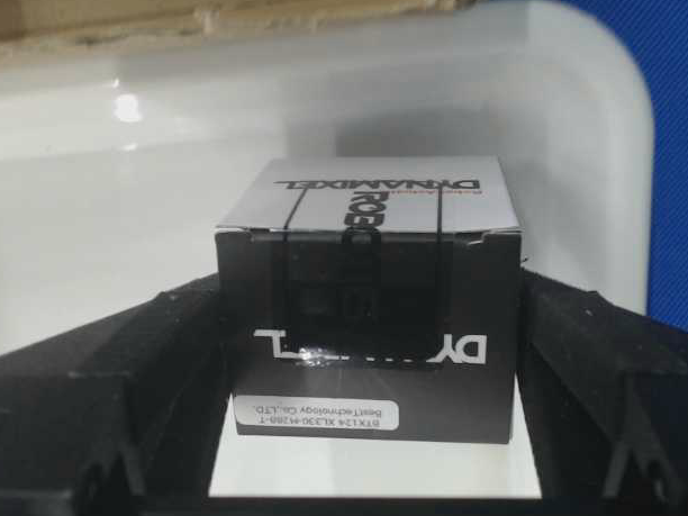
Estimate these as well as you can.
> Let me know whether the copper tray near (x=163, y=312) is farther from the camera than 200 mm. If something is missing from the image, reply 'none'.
none
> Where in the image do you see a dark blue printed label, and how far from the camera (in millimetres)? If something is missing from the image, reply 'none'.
none
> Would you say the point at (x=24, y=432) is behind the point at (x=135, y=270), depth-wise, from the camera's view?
No
